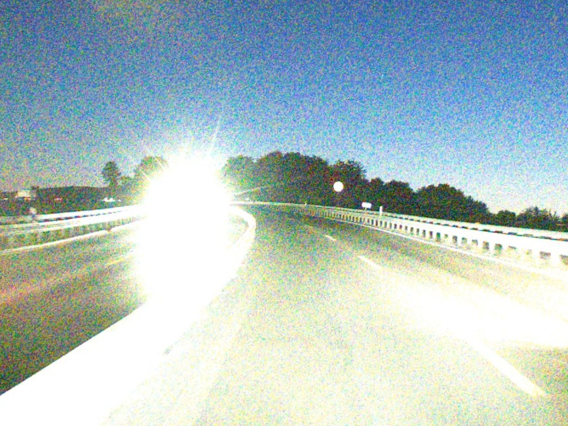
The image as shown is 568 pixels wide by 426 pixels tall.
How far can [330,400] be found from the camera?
826 cm

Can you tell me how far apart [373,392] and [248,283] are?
38.1ft

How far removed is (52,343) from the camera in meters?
11.4

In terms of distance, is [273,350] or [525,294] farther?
[525,294]

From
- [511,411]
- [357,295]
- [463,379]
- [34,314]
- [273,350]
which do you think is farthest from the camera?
[357,295]

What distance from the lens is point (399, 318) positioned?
13935mm

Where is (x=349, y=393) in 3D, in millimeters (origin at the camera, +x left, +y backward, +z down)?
(-527, -8522, 1383)

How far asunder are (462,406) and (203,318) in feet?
21.2

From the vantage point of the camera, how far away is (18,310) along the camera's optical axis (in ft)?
48.5

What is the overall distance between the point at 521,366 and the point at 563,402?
5.81 ft

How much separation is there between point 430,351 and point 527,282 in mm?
10191

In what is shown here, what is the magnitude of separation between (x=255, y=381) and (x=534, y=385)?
238 cm

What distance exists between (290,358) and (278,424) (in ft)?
10.1

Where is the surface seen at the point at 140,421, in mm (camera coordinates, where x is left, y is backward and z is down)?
(991, -7457, 1378)

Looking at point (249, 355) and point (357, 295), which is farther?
point (357, 295)

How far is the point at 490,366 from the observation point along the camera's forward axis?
32.7 feet

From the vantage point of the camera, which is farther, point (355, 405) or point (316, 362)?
point (316, 362)

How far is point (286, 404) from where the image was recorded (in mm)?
8079

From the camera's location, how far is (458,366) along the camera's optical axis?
1003 cm

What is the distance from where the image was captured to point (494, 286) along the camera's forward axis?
64.8 feet

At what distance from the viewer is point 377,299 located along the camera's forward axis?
55.2 feet

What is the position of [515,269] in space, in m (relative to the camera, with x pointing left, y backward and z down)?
(-5.59, -25.24, 1.30)

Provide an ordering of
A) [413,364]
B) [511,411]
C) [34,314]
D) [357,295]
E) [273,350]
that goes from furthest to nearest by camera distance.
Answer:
1. [357,295]
2. [34,314]
3. [273,350]
4. [413,364]
5. [511,411]
